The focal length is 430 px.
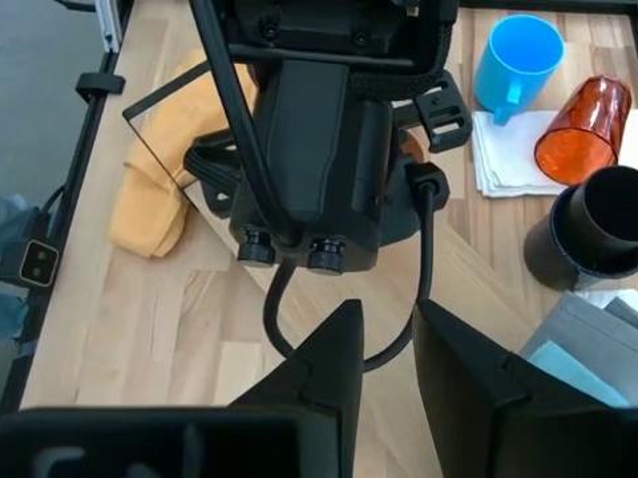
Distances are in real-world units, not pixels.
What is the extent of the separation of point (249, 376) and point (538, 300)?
0.33m

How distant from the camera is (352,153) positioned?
149 millimetres

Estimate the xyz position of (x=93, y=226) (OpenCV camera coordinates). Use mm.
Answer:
(-264, -15, 528)

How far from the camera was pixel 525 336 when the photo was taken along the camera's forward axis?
1.383 ft

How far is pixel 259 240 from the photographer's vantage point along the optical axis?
0.16m

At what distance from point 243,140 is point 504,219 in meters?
0.45

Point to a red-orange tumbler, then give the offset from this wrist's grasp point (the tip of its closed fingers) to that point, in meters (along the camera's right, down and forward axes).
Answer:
(584, 126), offset (0.270, -0.142, 0.338)

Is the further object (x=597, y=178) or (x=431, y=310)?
(x=597, y=178)

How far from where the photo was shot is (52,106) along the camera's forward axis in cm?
159.5

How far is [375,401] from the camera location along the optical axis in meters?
0.41

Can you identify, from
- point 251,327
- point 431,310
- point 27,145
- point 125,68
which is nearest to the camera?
point 431,310

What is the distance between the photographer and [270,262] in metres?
0.17

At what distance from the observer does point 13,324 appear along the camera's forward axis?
1206 mm

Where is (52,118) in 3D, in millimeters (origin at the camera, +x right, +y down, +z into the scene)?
(-929, -421, 1578)

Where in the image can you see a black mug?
(602, 218)

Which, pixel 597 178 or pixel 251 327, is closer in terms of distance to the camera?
pixel 597 178

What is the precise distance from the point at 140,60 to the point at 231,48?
1.760ft

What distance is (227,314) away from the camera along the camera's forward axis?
485mm

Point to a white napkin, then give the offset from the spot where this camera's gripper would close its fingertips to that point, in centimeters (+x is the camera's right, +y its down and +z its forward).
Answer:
(503, 152), offset (21.2, -12.8, 41.5)

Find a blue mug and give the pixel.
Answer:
(515, 60)

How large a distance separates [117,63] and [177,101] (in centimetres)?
12.9
